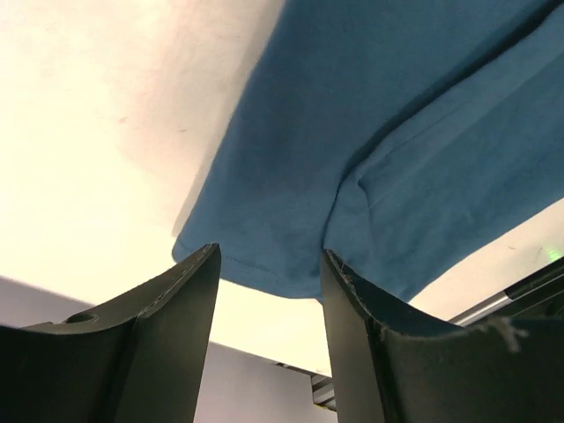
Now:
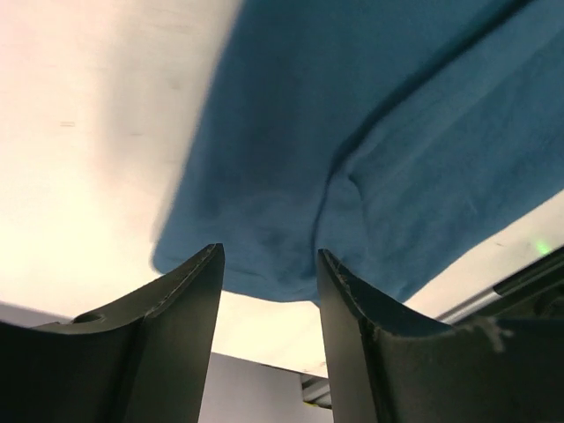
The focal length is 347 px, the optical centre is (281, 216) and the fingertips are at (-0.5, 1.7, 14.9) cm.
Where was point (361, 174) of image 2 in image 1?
[369, 182]
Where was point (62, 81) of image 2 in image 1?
[122, 81]
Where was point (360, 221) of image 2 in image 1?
[366, 225]
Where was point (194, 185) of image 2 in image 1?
[218, 183]
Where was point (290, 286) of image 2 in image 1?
[299, 283]
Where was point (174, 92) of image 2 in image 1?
[220, 93]
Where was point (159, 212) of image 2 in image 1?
[183, 208]
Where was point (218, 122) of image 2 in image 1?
[248, 126]
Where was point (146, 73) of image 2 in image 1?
[197, 76]
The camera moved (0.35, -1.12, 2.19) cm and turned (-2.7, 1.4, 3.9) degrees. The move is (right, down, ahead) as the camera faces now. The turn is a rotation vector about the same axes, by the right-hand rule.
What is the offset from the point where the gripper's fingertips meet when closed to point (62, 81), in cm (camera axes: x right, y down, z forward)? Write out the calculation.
Match in image 1: (122, 81)
Lens distortion: small
With the camera's turn undone = (122, 81) rotated by (2.7, -1.4, -3.9) degrees = (99, 72)
Parallax in x = 99 - 62 = 37 px
Pixels from centre = 99 - 281 = -182 px
Depth = (focal length * move right - pixels from centre * move ahead) / parallax = (347 * 0.35 - (-182) * 2.19) / 37 = (121.45 - (-398.58)) / 37 = 520.03 / 37 = 14.1 cm
Right of the camera: about -9.1 cm
Down from the camera: about -5.6 cm
From the fingertips = (right, down, depth) - fingertips = (-9.1, -5.6, 14.1) - (-0.5, 1.7, 14.9) = (-8.6, -7.3, -0.8) cm
Is that point where the fingertips would close? no
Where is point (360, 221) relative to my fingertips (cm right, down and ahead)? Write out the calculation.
Match in image 1: (366, 225)
Lens distortion: small
With the camera's turn undone = (366, 225) rotated by (2.7, -1.4, -3.9) degrees = (357, 203)
Parallax in y = 203 - 221 = -18 px
Pixels from centre = 203 - 216 = -13 px
Depth = (focal length * move down - pixels from centre * move ahead) / parallax = (347 * (-1.12) - (-13) * 2.19) / (-18) = (-388.64 - (-28.47)) / (-18) = -360.17 / (-18) = 20.0 cm
Right of the camera = (x - centre x) * depth / focal length = (360 - 281) * 20.0 / 347 = 4.6 cm
Down from the camera = (y - centre y) * depth / focal length = (221 - 216) * 20.0 / 347 = 0.3 cm
From the fingertips = (right, down, depth) - fingertips = (4.6, 0.3, 20.0) - (-0.5, 1.7, 14.9) = (5.1, -1.4, 5.1) cm
Is that point where the fingertips would close? no
